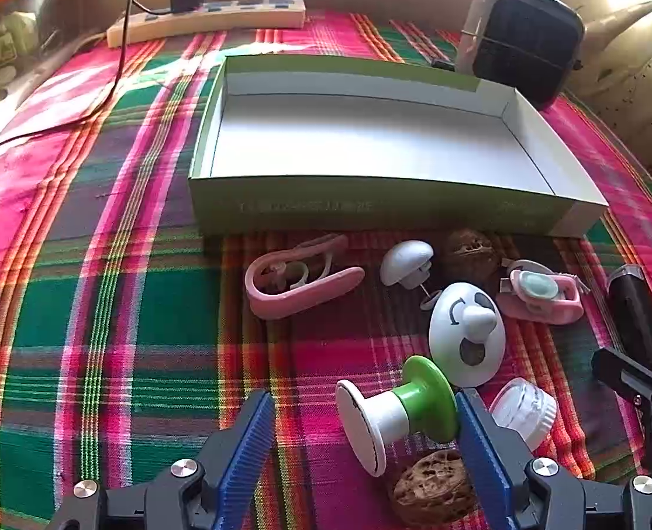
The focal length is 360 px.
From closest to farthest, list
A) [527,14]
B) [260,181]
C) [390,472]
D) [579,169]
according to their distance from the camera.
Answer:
[390,472]
[260,181]
[579,169]
[527,14]

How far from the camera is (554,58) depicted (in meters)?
0.259

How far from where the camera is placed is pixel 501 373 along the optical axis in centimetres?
14.1

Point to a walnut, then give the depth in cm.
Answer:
[433, 486], 8.9 cm

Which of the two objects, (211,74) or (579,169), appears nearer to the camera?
(579,169)

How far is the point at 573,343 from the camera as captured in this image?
0.155 m

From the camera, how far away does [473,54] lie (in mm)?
284

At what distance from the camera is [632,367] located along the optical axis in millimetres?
118

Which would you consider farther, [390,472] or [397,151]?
[397,151]

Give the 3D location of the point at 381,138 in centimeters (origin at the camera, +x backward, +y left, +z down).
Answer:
(-23.1, -3.6, -8.5)

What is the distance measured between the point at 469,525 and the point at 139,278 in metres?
0.174

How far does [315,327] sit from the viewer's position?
0.480 ft

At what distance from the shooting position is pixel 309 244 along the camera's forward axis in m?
0.149

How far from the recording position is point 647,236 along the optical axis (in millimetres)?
230

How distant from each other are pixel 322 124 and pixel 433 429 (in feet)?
0.656

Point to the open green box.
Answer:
(386, 199)

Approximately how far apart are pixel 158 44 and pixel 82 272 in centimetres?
33.1

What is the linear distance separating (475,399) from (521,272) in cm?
8.1

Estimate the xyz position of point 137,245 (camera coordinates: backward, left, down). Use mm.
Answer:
(-161, 93, -11)
